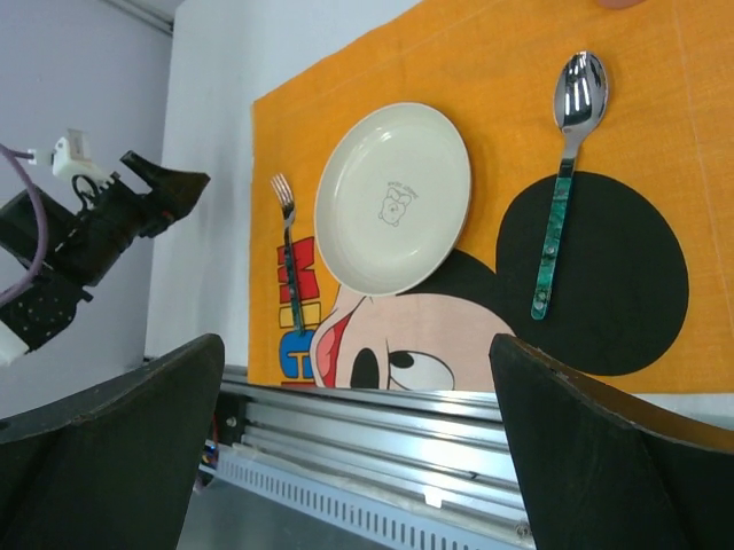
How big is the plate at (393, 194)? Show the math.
True span: about 19.4 cm
Opposite edges: (361, 292), (423, 106)
Span in pixels = sqrt((423 - 361)^2 + (292 - 106)^2) = 196 px
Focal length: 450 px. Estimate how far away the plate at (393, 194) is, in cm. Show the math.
Depth = focal length * true span / span in pixels = 450 * 19.4 / 196 = 44.5 cm
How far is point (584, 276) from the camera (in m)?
0.34
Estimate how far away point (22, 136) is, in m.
0.76
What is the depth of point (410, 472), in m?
0.43
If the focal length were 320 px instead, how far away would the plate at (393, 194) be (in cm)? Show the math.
Depth = focal length * true span / span in pixels = 320 * 19.4 / 196 = 31.7 cm
